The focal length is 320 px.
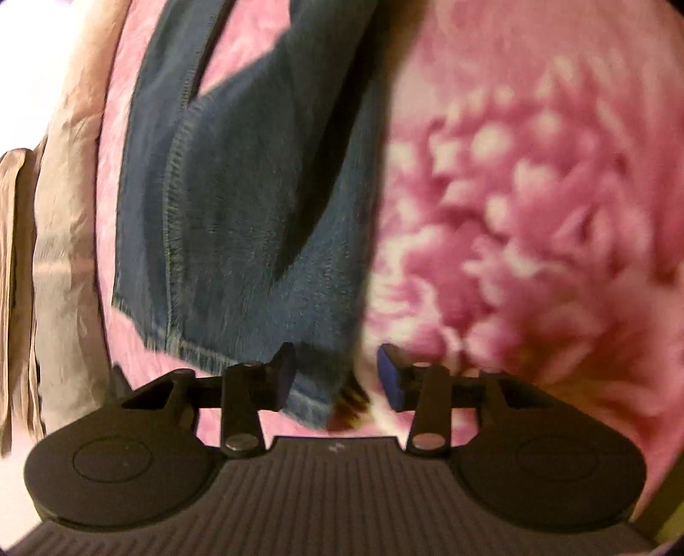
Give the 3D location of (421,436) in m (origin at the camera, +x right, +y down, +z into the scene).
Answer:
(0.018, 0.034, 0.064)

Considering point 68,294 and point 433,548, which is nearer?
point 433,548

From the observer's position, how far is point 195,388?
0.285ft

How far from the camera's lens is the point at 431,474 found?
52 mm

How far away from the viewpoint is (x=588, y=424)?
2.18 inches

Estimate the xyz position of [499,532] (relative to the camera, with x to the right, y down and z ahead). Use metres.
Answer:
(0.026, 0.041, 0.035)

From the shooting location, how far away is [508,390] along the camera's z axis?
8.3 cm

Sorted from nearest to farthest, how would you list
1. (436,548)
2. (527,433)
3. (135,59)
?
(436,548)
(527,433)
(135,59)

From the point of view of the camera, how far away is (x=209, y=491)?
4.5 cm

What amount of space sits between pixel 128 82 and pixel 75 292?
1.094 ft

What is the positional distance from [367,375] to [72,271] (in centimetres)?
50.8

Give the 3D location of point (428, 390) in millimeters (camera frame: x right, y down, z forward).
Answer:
(25, 31, 85)

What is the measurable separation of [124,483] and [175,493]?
0.45 inches

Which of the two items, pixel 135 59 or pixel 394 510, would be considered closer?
pixel 394 510

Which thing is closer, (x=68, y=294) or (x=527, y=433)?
(x=527, y=433)

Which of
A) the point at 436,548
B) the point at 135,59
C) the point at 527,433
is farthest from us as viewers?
the point at 135,59

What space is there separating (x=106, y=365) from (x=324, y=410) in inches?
17.70

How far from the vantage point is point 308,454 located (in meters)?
0.059

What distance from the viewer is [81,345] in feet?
1.247

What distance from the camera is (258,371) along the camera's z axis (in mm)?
100

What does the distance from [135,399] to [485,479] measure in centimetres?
9.0

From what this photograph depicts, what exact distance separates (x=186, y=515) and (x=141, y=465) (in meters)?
0.017

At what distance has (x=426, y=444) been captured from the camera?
6.1 centimetres
